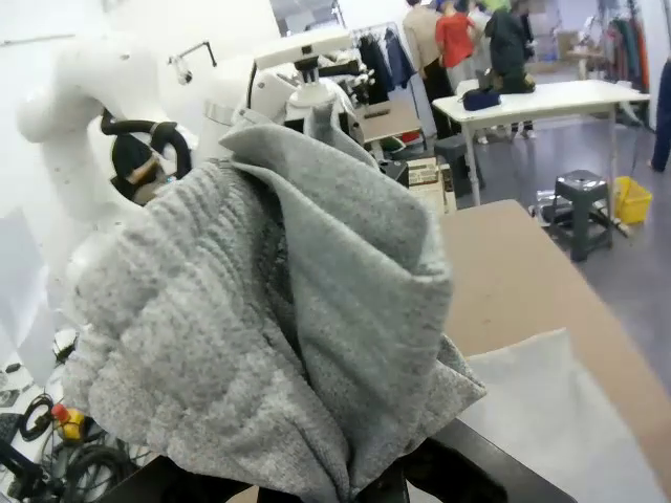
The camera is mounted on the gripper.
Of the spot at (179, 27) and the spot at (559, 230), the shallower in depth is the spot at (559, 230).
The range from the camera to the spot at (529, 458) is 32 centimetres.
The distance between the lens and the spot at (471, 289) is 59 centimetres.
In this image, the depth of the spot at (502, 257) is roughly 63 centimetres.
Taking depth into account, the spot at (559, 230) and the spot at (497, 299) are 182 centimetres apart.
The distance between the camera and the spot at (497, 299) comes out to 55 centimetres.
